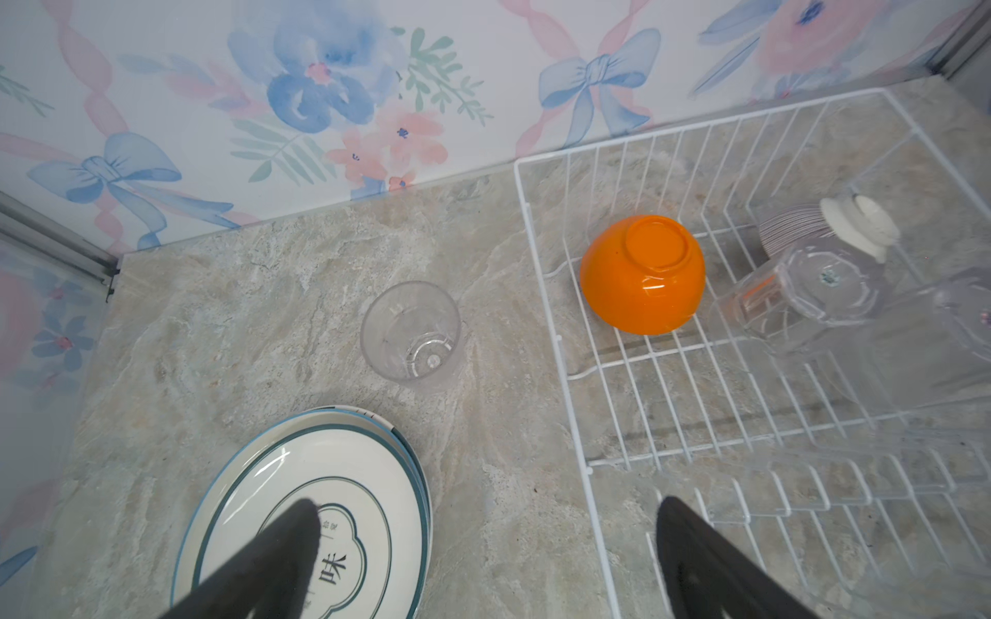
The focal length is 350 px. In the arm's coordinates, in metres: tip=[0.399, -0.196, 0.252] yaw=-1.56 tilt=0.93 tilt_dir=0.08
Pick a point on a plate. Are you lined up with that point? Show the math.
Plate: at (335, 456)
Where the gripper would land, going straight down: (509, 507)
Offset right in the image ≈ -0.150 m
Offset up in the image ≈ 0.039 m
Image right, in the arm's axes = (cos(yaw), sin(yaw)) = (cos(-1.56), sin(-1.56)) = (0.011, -1.000)
Image up, in the arm's axes = (-sin(yaw), cos(yaw)) = (1.000, 0.011)
Move = offset right * image right + offset up * image up = -0.150 * (0.011, -1.000) + 0.039 * (1.000, 0.011) = (0.037, 0.150) m
Goal = tip + move = (0.399, -0.196) + (0.037, 0.150) = (0.436, -0.046) m
Distance to move = sqrt(0.037^2 + 0.150^2) = 0.154 m
Lined up (within 0.02 m)? 0.154 >= 0.02, so no
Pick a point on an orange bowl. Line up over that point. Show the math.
Orange bowl: at (641, 263)
Where the gripper would land, going straight down: (509, 507)
Offset right in the image ≈ 0.122 m
Offset up in the image ≈ 0.174 m
Image right, in the arm's axes = (cos(yaw), sin(yaw)) = (cos(-1.56), sin(-1.56)) = (0.011, -1.000)
Image up, in the arm's axes = (-sin(yaw), cos(yaw)) = (1.000, 0.011)
Move = offset right * image right + offset up * image up = 0.122 * (0.011, -1.000) + 0.174 * (1.000, 0.011) = (0.175, -0.120) m
Goal = tip + move = (0.399, -0.196) + (0.175, -0.120) = (0.574, -0.316) m
Distance to move = sqrt(0.175^2 + (-0.120)^2) = 0.212 m
Lined up before moving (within 0.02 m)? 0.212 >= 0.02, so no
